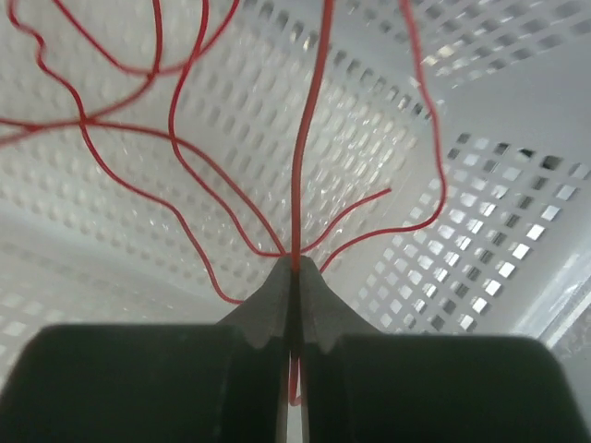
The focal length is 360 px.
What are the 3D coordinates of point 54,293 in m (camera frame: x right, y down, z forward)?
(-0.157, 0.043, 0.231)

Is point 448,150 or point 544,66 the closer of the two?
point 544,66

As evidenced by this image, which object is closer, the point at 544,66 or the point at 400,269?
the point at 544,66

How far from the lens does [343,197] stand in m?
0.232

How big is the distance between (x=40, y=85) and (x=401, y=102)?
20.2cm

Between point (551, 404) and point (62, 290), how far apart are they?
0.267 metres

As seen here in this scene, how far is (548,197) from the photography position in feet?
0.526

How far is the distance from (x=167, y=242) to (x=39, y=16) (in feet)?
0.441

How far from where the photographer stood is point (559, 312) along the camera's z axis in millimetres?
150

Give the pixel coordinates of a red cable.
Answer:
(302, 138)

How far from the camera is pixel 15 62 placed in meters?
0.186

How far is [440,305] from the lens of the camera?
18.9 cm

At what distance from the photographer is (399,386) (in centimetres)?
3.1

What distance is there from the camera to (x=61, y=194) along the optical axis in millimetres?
210

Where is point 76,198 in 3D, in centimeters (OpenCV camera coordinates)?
(-13.1, -1.6, 21.2)

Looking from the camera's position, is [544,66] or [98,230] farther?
[98,230]

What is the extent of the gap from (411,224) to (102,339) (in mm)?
210

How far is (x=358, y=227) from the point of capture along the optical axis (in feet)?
0.780
